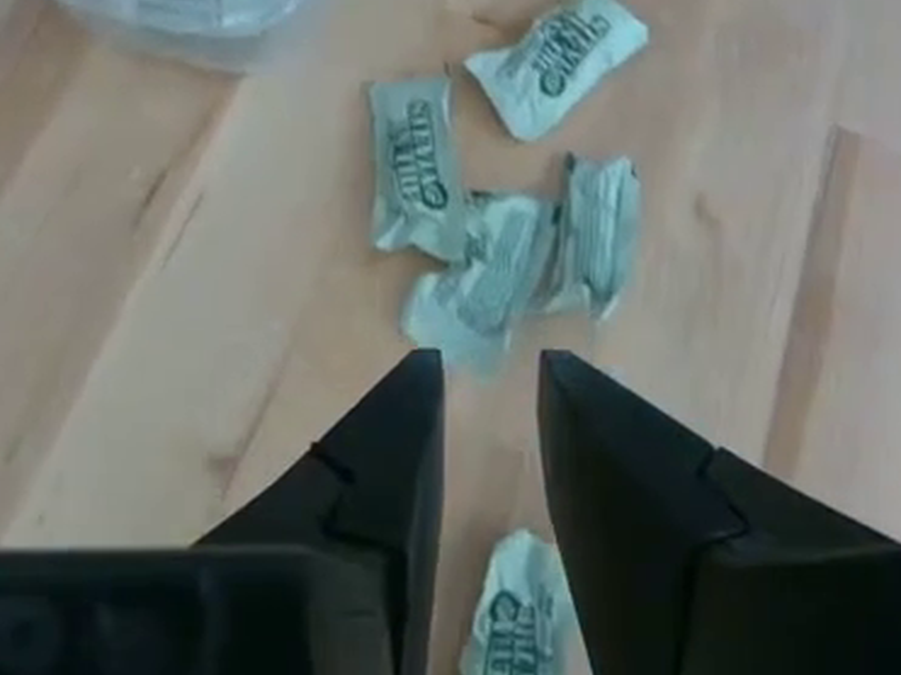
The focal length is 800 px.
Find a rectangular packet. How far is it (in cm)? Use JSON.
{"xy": [537, 76], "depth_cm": 24.0}
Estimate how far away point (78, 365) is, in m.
0.203
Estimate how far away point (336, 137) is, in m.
0.233
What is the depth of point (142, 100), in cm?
22.9
